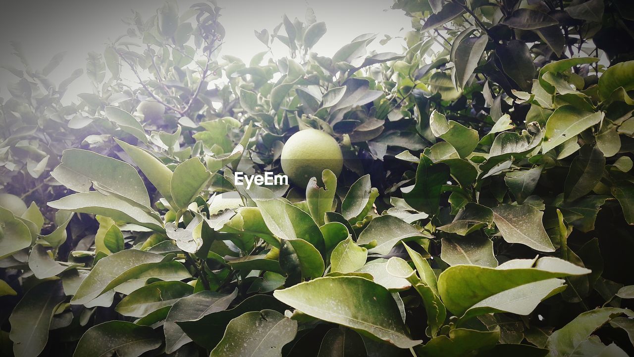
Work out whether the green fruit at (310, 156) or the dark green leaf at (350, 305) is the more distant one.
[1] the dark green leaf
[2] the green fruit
[2]
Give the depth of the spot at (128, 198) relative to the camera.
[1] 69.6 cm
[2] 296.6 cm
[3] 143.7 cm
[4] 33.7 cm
[4]
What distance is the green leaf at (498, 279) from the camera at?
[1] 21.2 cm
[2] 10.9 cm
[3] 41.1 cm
[1]
